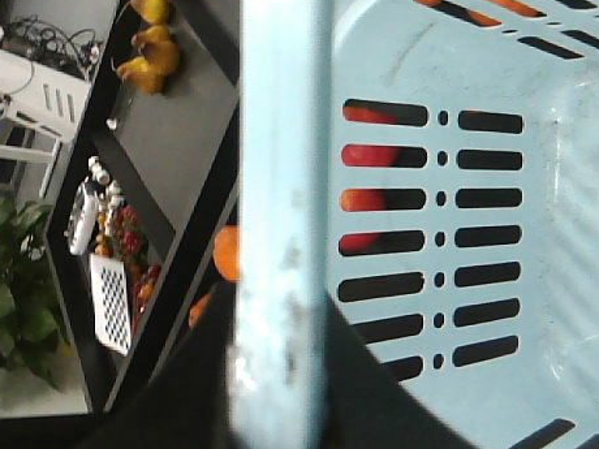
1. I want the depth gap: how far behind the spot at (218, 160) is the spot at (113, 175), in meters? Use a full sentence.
The spot at (113, 175) is farther from the camera than the spot at (218, 160) by 0.438 metres.
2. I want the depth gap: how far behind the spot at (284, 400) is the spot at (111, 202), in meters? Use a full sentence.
The spot at (111, 202) is farther from the camera than the spot at (284, 400) by 1.437 metres.
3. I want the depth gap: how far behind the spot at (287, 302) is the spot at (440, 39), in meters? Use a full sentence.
The spot at (440, 39) is farther from the camera than the spot at (287, 302) by 0.154 metres.
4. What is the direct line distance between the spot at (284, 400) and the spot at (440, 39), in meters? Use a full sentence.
The spot at (284, 400) and the spot at (440, 39) sit about 0.185 metres from each other.
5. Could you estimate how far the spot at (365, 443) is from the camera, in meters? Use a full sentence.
The spot at (365, 443) appears at a camera distance of 0.072 metres.
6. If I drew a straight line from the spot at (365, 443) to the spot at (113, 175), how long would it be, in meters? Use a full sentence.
The spot at (113, 175) lies at a distance from the spot at (365, 443) of about 1.496 metres.
